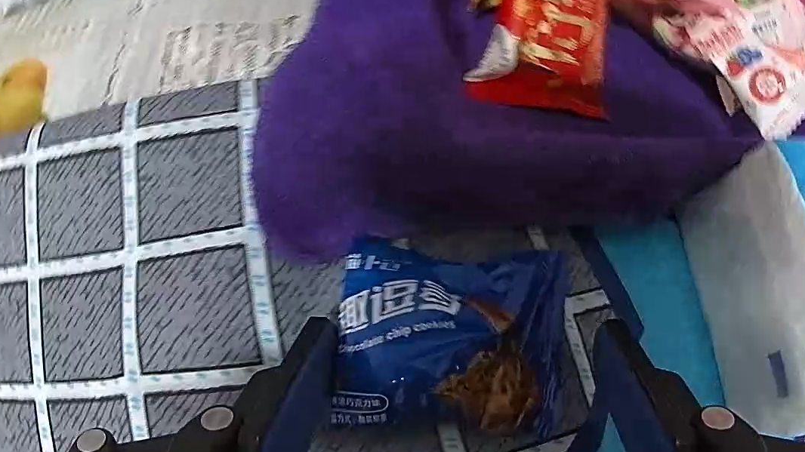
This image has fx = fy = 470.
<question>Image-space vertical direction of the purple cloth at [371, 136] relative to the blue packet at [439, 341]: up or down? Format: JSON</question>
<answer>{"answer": "up"}</answer>
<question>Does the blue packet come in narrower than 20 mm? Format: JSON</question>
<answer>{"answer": false}</answer>
